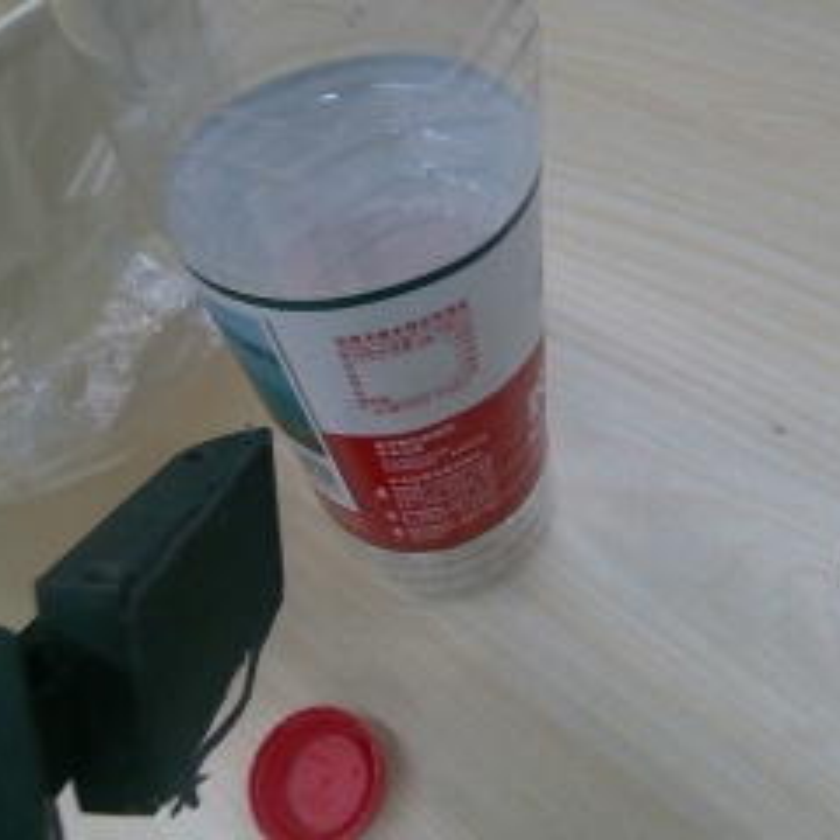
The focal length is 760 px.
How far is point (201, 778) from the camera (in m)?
0.195
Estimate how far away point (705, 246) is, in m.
0.277
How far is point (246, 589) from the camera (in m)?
0.086
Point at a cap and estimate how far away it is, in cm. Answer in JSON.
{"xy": [316, 775], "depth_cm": 19.1}
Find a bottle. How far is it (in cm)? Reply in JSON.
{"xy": [404, 351], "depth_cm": 12.2}
